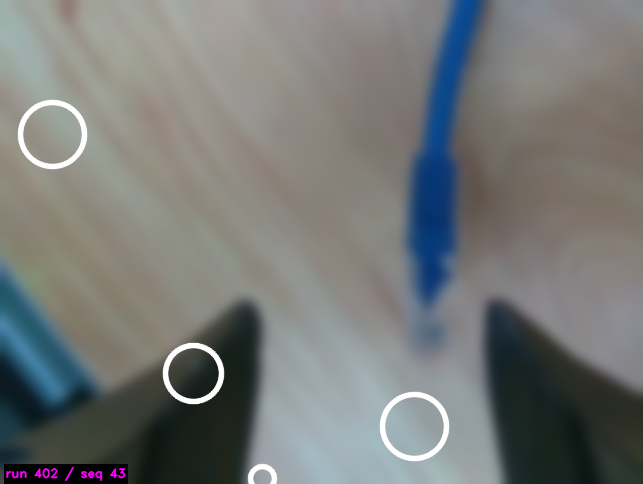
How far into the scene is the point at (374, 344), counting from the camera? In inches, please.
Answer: ~8.0 inches.
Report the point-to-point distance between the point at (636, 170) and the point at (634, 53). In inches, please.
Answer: ~1.0 inches.
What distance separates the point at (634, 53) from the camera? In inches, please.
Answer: ~5.9 inches.
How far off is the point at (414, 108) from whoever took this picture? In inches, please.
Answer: ~6.9 inches.
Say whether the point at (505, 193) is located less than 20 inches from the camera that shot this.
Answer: Yes.
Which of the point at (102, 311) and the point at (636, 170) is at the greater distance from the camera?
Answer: The point at (102, 311).
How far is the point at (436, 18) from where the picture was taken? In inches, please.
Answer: ~6.5 inches.
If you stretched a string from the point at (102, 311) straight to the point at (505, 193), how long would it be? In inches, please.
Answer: ~5.5 inches.
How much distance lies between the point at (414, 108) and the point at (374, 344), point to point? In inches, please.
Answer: ~2.6 inches.
